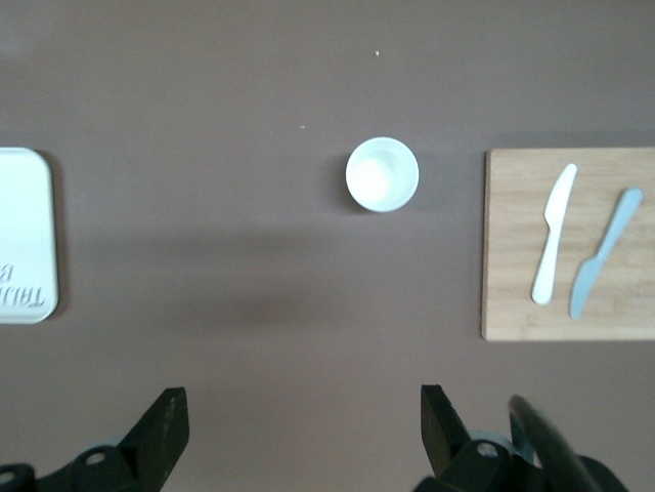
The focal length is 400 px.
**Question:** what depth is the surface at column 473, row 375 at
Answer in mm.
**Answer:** 515 mm

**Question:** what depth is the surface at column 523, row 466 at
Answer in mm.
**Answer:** 103 mm

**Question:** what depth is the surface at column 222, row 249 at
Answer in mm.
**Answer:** 504 mm

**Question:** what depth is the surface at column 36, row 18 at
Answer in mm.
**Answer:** 480 mm

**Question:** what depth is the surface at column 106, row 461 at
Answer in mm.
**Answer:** 102 mm

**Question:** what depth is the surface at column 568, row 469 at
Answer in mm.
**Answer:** 93 mm

